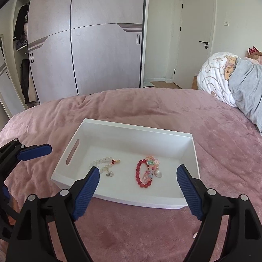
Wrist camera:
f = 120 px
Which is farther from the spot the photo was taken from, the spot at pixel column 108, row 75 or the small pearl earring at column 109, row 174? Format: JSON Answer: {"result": "spot at pixel column 108, row 75"}
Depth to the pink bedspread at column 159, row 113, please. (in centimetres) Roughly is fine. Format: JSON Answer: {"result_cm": 51}
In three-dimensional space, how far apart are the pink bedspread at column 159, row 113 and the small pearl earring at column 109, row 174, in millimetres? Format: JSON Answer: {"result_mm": 324}
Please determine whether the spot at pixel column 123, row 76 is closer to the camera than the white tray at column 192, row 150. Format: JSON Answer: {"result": false}
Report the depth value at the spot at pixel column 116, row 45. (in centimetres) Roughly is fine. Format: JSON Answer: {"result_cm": 130}
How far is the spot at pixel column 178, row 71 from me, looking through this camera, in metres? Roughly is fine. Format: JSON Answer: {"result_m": 2.13}
